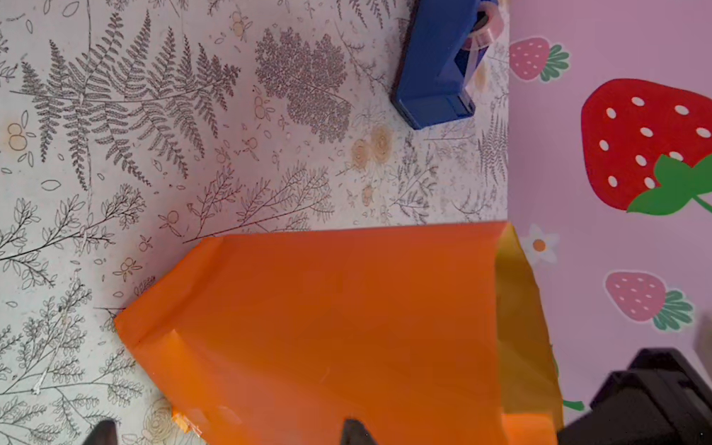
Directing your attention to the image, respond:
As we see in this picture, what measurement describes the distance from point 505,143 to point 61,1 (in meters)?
0.675

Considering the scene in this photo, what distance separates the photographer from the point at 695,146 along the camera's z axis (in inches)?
28.98

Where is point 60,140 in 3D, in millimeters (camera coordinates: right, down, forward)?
(-154, -39, 218)

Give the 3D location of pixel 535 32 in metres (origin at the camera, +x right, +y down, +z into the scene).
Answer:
(0.270, -0.284, 0.820)

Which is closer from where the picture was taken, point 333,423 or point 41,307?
point 333,423

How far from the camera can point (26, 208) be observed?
207mm

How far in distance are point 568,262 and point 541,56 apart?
0.974 ft

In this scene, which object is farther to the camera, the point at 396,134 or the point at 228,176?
the point at 396,134

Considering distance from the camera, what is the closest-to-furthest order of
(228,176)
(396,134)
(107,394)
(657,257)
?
(107,394) < (228,176) < (396,134) < (657,257)

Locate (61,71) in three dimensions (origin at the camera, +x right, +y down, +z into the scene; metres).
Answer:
(-0.153, -0.073, 0.214)

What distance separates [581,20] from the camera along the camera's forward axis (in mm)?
788

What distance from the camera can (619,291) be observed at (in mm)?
789

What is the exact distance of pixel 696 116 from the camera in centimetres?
73.2

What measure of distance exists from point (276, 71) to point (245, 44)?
3.6 cm

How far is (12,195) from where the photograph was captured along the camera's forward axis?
20.1 cm

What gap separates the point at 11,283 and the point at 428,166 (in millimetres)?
451

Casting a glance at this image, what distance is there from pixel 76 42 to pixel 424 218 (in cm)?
42.2

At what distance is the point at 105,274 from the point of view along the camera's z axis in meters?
0.247

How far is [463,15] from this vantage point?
1.617 feet

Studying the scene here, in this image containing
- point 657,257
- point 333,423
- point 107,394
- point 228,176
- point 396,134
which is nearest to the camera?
point 333,423

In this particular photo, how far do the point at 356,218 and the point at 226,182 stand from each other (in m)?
0.164

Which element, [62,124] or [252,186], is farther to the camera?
[252,186]

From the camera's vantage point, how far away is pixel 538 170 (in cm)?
82.8
